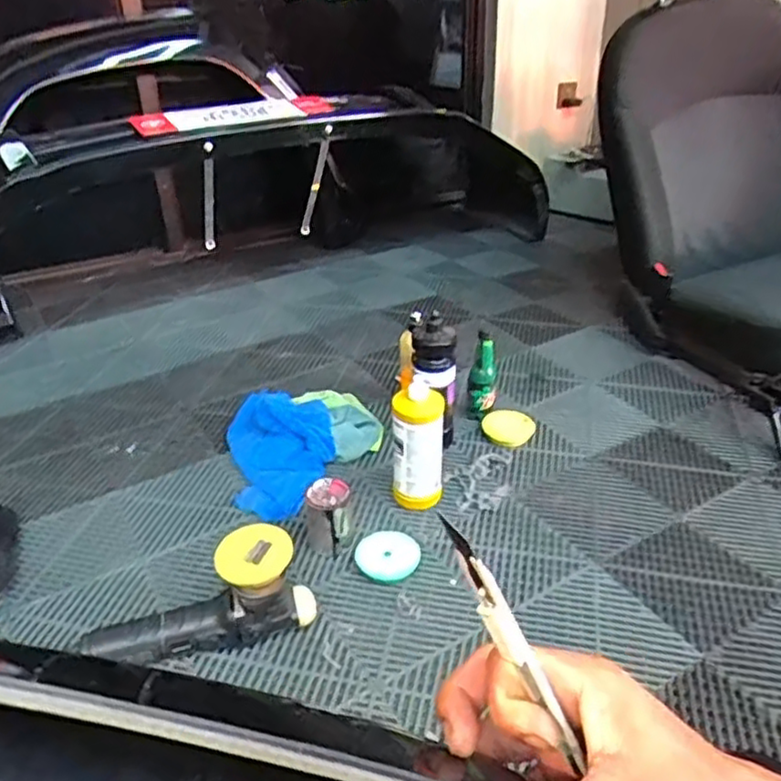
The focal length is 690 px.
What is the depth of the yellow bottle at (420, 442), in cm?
114.5
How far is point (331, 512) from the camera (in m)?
1.050
